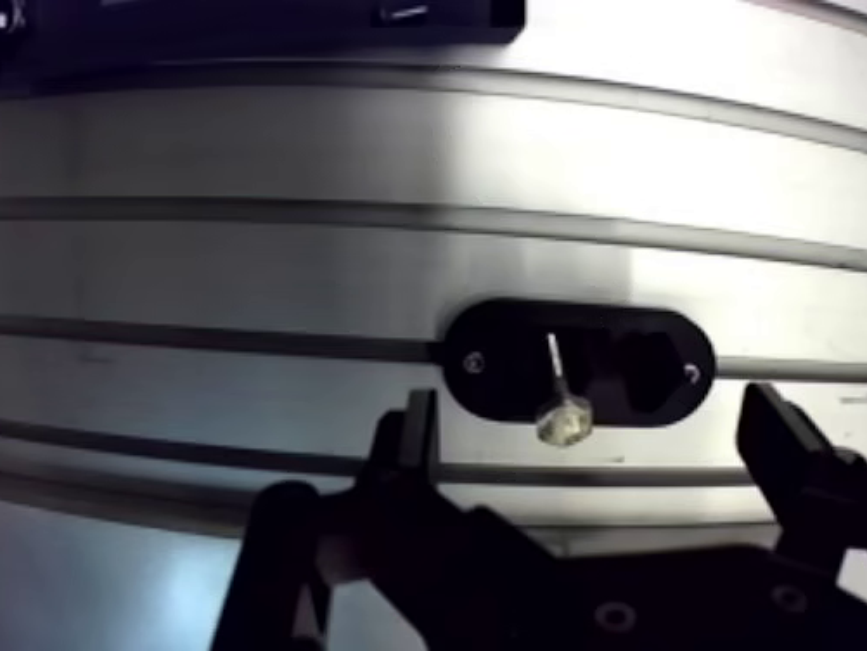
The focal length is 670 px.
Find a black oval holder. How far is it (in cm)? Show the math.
Pixel: (499, 367)
Edge pixels: (434, 357), (716, 368)
Size in the image = √((716 − 434)² + (368 − 357)²) = 282 px
Actual size ≈ 10.8 cm
Distance = focal length × actual size ÷ size in the image = 670 × 10.8 ÷ 282 = 25.7 cm
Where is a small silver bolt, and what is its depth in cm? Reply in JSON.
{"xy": [559, 397], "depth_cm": 20.4}
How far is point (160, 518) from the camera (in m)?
0.252
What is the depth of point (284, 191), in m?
0.226
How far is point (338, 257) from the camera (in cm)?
23.5
